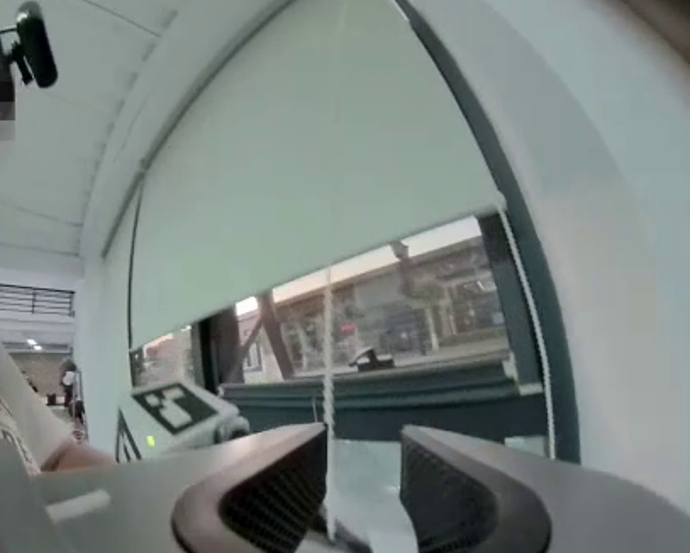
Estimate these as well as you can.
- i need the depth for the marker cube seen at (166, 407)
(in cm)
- 15.3 centimetres.
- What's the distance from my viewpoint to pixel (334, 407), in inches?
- Depth: 18.3 inches.
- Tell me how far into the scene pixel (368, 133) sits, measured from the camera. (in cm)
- 43.9 centimetres.
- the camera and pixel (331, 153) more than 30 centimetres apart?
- Yes.
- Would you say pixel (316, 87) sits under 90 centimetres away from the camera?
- Yes.
